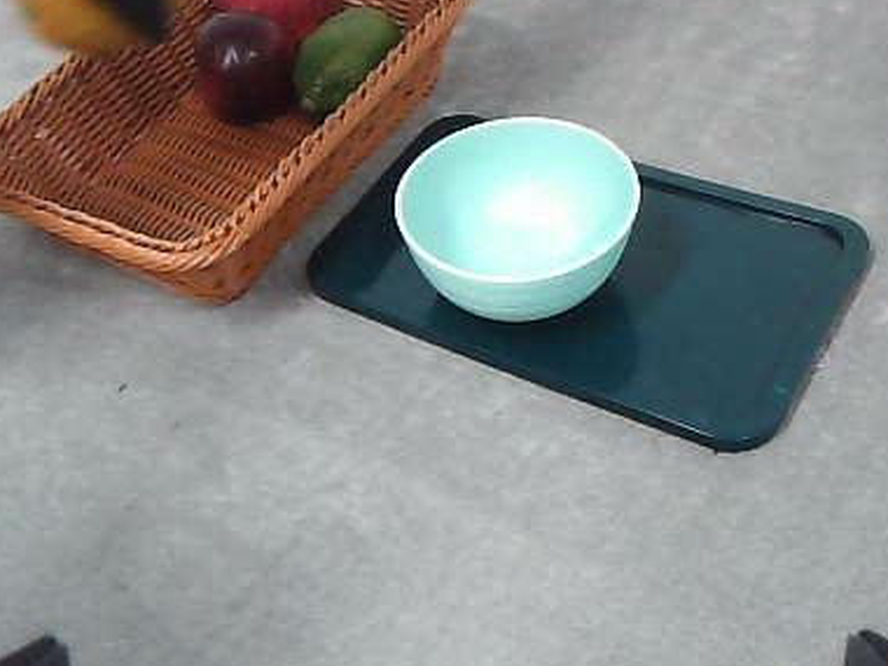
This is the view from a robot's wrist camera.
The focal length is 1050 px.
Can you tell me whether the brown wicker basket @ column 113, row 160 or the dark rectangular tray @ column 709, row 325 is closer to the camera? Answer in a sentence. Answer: Measured from the camera, the closer of the brown wicker basket @ column 113, row 160 and the dark rectangular tray @ column 709, row 325 is the dark rectangular tray.
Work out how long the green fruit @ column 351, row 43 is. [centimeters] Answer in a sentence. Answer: At full length, the green fruit @ column 351, row 43 measures close to 7 centimeters.
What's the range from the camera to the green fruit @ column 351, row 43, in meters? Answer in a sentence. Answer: The camera is separated from the green fruit @ column 351, row 43 by 0.62 meters.
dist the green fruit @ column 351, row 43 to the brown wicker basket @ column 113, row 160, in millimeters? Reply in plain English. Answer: Straight-line distance, the green fruit @ column 351, row 43 to the brown wicker basket @ column 113, row 160: 165 millimeters.
